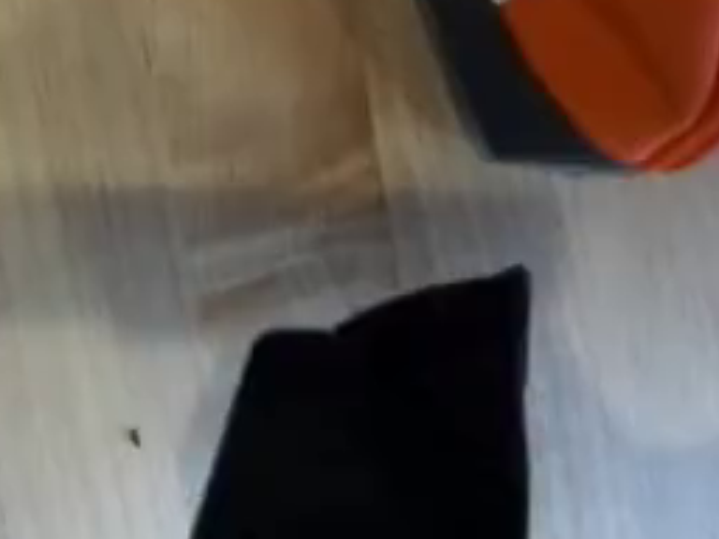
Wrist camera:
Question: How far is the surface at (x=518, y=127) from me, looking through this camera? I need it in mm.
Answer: 248

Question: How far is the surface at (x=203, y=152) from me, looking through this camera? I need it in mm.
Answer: 244

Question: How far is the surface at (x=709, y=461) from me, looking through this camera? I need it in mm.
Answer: 254

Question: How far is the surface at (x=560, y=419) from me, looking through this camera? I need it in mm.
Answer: 251

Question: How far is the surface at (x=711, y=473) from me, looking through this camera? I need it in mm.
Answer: 254

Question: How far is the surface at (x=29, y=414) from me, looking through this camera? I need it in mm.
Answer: 243

